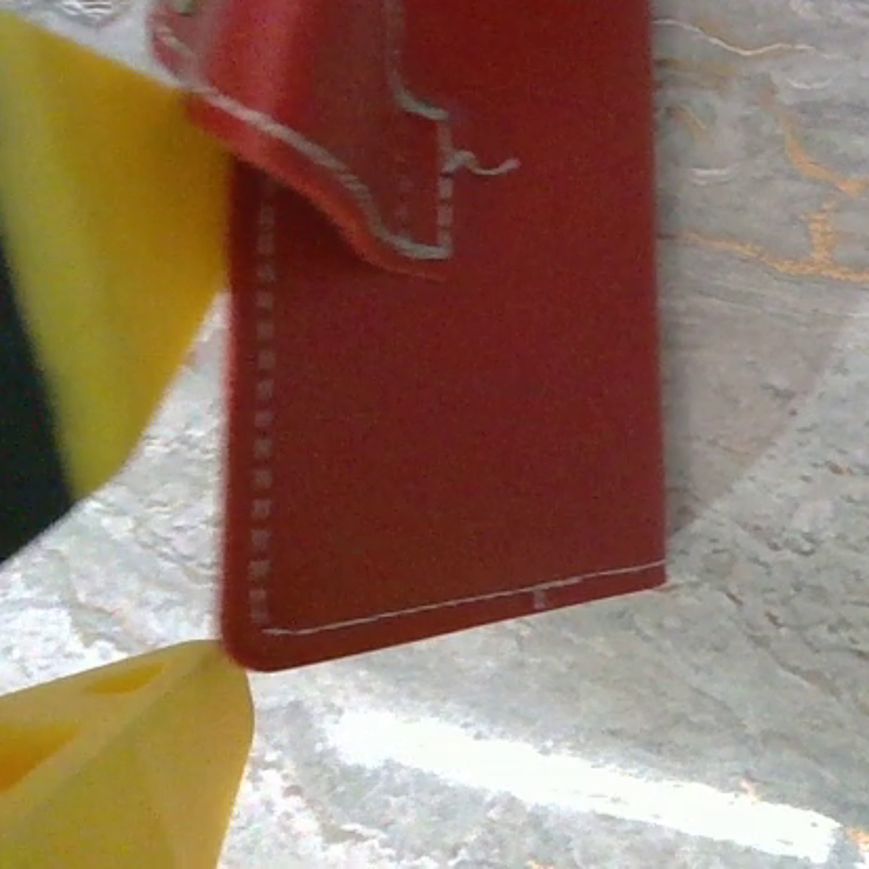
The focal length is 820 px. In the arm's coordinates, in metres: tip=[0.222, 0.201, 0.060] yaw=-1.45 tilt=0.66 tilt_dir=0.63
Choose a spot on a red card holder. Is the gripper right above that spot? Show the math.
Red card holder: at (411, 38)
Spot straight below the gripper: (661, 606)
Error right in the image ≈ -0.011 m
Error up in the image ≈ 0.073 m
Image right, in the arm's axes = (cos(yaw), sin(yaw)) = (cos(-1.45), sin(-1.45)) = (0.121, -0.993)
Image up, in the arm's axes = (-sin(yaw), cos(yaw)) = (0.993, 0.121)
Move = error right × image right + error up × image up = -0.011 × (0.121, -0.993) + 0.073 × (0.993, 0.121) = (0.071, 0.020) m
Goal = tip + move = (0.222, 0.201) + (0.071, 0.020) = (0.293, 0.221) m
Length of the move = √(0.071² + 0.020²) = 0.074 m
Lined up (within 0.02 m)? 0.074 ≥ 0.02, so no
